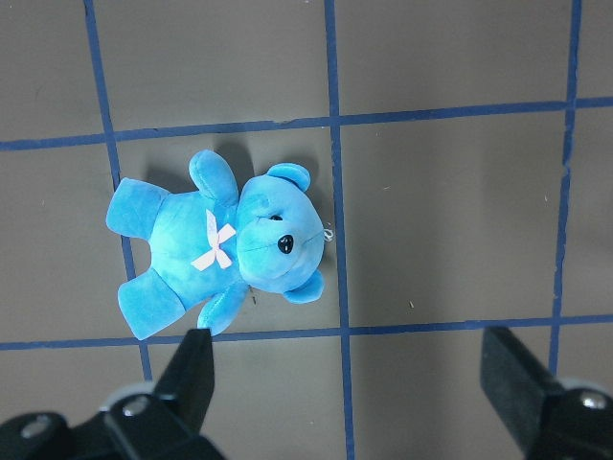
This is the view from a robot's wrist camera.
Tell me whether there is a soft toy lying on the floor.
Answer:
Yes, there is.
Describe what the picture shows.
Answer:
A blue teddy bear with a white bow lies on a grey tiled floor with blue lines, with dark gripper fingers at the bottom corners of the view.
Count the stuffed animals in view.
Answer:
There is one stuffed animal in view.
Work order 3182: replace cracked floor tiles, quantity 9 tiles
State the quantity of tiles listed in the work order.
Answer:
The work order lists 9 tiles.
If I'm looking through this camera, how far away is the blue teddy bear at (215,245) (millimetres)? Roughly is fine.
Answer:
424
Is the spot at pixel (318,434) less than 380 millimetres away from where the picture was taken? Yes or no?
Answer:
No.
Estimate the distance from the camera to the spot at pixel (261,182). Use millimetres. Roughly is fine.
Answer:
430
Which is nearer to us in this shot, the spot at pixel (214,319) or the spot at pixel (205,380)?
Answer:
spot at pixel (205,380)
